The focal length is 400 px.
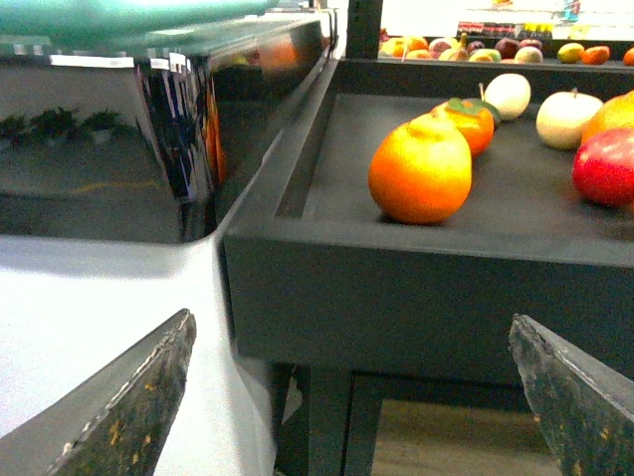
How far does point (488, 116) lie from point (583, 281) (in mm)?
331

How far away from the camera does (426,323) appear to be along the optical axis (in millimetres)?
217

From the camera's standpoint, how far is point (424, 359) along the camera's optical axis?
0.228m

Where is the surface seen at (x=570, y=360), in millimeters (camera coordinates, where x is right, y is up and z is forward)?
(52, -25, 80)

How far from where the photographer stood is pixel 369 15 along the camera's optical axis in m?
0.880

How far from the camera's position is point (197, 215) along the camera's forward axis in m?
0.189

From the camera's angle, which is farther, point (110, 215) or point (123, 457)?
point (110, 215)

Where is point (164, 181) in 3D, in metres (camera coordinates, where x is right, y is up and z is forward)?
(-0.067, 0.025, 0.175)

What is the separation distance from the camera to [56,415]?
0.064 meters

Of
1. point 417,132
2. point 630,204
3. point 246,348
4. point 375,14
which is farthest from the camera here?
point 375,14

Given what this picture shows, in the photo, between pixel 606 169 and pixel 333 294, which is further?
pixel 606 169

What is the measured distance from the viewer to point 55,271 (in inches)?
8.15

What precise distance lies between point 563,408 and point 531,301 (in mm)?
138

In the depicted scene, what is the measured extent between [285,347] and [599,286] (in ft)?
0.565

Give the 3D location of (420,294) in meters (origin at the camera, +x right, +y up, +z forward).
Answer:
(0.055, -0.030, 0.209)

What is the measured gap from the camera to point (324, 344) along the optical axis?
0.233 meters

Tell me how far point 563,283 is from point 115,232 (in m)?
0.224

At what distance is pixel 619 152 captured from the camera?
1.166ft

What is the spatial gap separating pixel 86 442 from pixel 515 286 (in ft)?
0.647

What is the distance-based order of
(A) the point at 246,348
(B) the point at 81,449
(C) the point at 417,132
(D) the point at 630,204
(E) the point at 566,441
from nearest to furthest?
(B) the point at 81,449 → (E) the point at 566,441 → (A) the point at 246,348 → (C) the point at 417,132 → (D) the point at 630,204

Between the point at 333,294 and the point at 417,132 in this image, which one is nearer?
the point at 333,294

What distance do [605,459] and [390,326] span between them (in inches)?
5.88

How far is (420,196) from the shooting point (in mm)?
309
